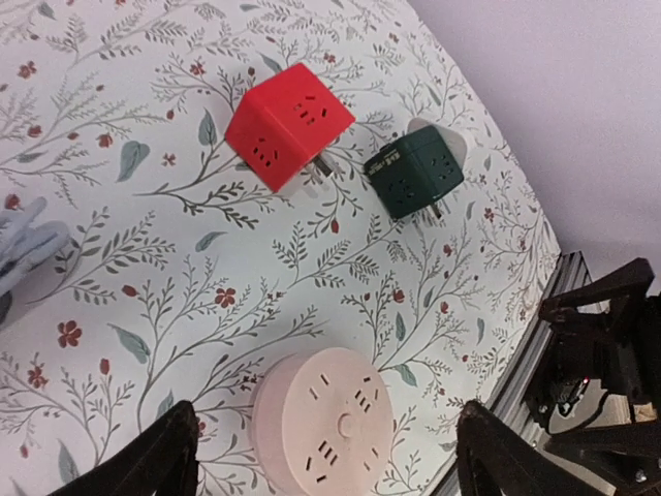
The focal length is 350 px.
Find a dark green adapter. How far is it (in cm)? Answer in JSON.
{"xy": [414, 171], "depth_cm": 26.2}
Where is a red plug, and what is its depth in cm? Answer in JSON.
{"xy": [290, 116], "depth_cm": 20.8}
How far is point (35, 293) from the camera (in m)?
0.161
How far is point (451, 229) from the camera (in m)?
0.343
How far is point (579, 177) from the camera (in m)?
0.441
